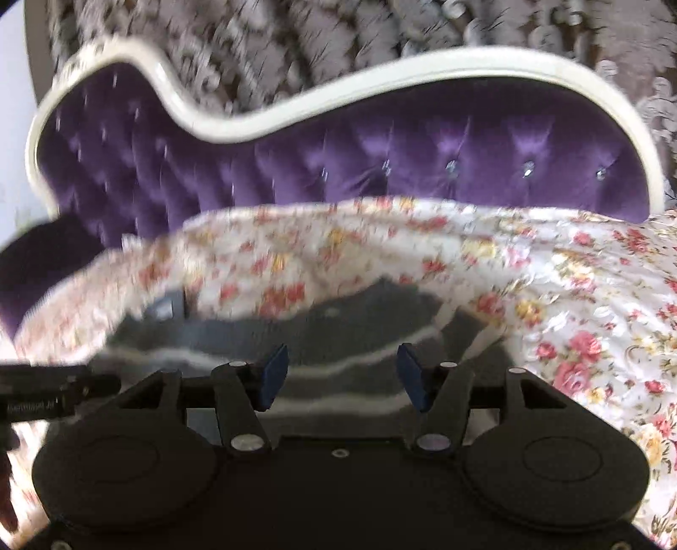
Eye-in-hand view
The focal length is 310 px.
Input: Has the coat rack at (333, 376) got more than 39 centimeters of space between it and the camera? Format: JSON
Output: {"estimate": null}
Input: Give the pixel coordinates of a floral bedspread. Format: JSON
Output: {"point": [592, 321]}
